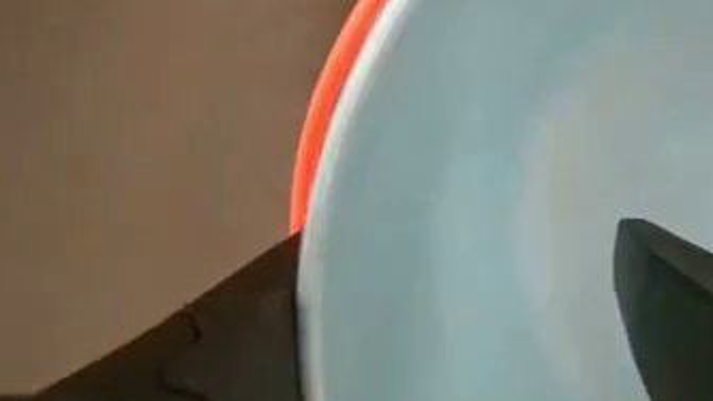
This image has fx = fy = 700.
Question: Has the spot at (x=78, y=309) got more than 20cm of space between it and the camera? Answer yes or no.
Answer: Yes

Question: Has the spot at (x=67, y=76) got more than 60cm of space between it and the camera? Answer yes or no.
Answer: No

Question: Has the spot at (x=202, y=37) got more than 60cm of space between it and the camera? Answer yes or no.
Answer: No

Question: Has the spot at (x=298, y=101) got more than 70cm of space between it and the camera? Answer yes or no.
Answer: No

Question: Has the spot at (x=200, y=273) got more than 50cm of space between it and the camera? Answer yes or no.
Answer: No

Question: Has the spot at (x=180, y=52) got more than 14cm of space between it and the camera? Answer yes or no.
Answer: Yes

